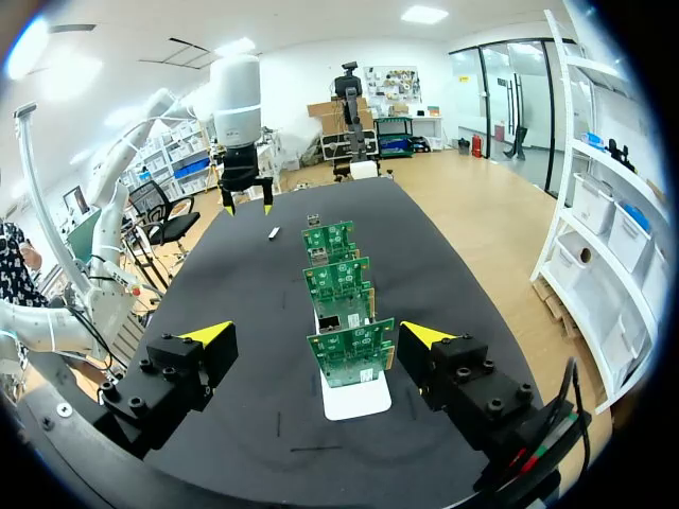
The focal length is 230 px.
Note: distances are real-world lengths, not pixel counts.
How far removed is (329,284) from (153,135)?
197.22 inches

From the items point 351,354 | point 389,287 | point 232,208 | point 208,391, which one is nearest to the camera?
point 208,391

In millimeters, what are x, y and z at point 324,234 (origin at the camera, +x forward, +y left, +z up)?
(279, 3, 17)

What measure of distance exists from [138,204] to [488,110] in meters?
5.23

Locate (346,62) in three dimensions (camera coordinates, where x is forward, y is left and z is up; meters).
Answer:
(2.953, -0.356, 3.312)

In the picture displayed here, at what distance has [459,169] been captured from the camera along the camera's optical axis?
2810 mm

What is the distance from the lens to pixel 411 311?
320 millimetres

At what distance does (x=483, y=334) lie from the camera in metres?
0.25

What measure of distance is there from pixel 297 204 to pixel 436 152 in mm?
4045

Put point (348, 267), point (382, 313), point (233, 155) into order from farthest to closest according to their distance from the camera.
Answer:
point (233, 155), point (382, 313), point (348, 267)

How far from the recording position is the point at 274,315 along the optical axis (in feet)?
1.20

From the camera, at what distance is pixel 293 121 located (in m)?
3.57

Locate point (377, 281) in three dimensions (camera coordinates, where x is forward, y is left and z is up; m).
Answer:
(0.388, -0.090, -0.059)

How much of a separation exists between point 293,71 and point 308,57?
380mm

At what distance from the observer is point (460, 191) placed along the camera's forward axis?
2225 millimetres

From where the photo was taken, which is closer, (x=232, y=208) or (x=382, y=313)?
(x=382, y=313)

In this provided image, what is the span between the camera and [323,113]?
10.531ft

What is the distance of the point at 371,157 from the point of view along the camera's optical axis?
3412 mm

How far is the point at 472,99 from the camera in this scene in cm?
287.4

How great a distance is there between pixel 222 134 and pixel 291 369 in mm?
430

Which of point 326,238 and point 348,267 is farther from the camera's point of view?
point 326,238

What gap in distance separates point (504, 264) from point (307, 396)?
5.415ft

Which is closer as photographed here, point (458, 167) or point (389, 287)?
point (389, 287)
